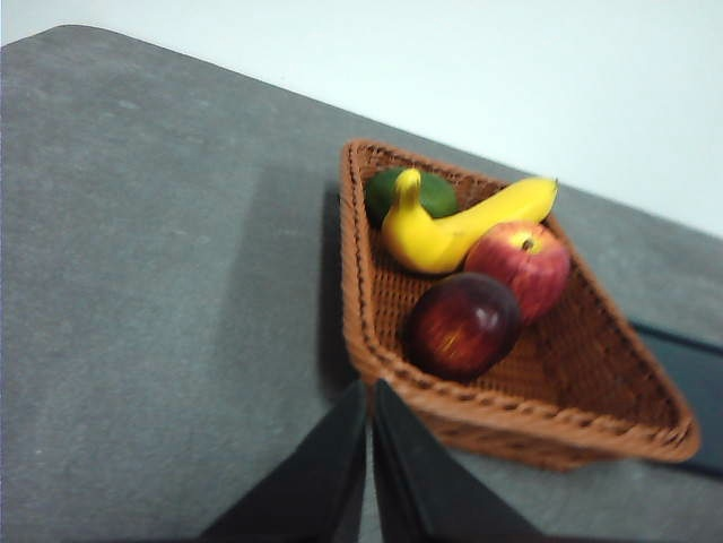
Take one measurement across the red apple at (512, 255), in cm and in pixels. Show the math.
Physical span ≈ 6.7 cm
Edge pixels: (486, 233), (560, 297)
Span in pixels = √((560 − 486)² + (297 − 233)²) = 98 px
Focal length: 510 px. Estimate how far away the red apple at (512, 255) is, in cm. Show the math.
Distance from the camera = focal length × physical span / span in pixels = 510 × 6.7 / 98 = 34.9 cm
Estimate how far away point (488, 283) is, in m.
0.31
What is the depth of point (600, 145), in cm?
73.8
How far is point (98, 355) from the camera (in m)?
0.25
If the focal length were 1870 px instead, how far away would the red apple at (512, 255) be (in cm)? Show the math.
Distance from the camera = focal length × physical span / span in pixels = 1870 × 6.7 / 98 = 127.8 cm
